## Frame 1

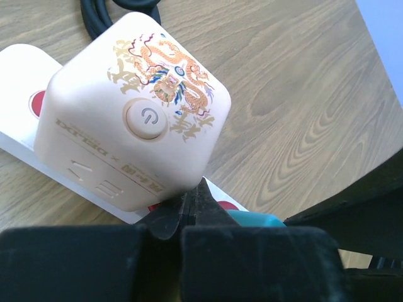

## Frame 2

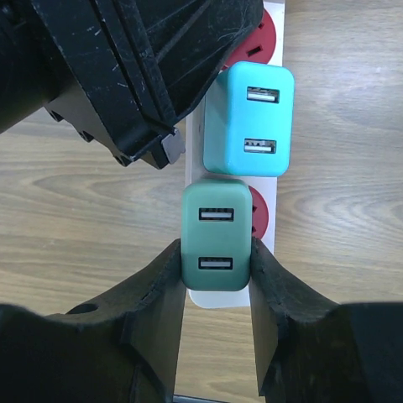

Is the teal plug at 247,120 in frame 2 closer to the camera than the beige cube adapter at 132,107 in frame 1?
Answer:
No
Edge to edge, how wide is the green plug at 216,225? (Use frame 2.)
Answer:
About 2.7 centimetres
